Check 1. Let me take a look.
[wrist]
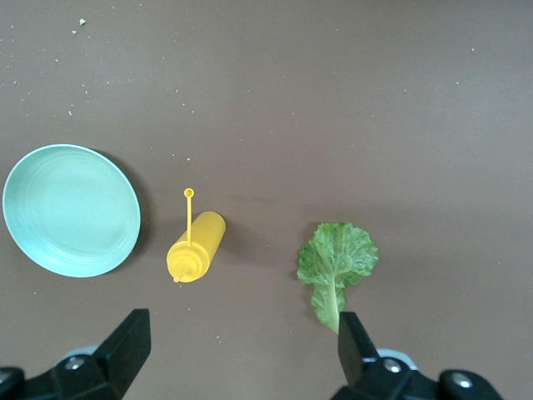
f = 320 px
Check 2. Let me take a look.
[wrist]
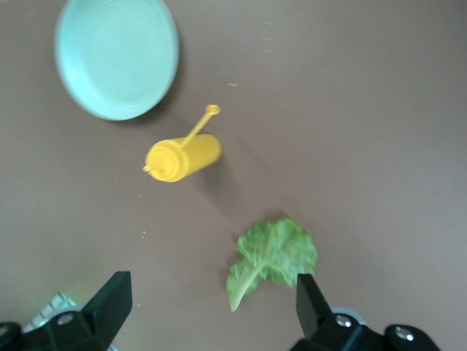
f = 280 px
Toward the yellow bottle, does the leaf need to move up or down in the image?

up

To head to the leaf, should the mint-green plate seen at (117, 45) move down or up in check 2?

down

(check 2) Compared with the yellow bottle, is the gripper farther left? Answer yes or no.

No

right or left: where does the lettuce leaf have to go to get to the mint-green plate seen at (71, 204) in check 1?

left

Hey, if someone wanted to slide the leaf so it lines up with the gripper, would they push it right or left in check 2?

left

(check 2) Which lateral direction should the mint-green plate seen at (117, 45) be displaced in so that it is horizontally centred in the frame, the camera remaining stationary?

right

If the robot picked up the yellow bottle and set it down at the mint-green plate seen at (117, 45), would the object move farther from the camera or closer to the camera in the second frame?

farther

